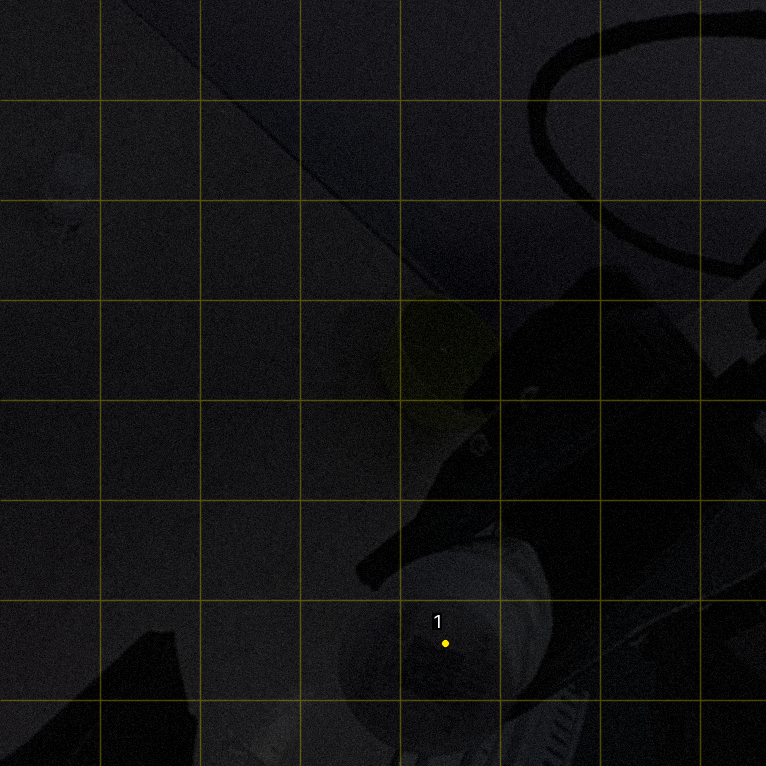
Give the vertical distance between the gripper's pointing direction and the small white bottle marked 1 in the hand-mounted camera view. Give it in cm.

up 1.2

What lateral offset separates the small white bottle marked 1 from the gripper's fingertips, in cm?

right 0.3

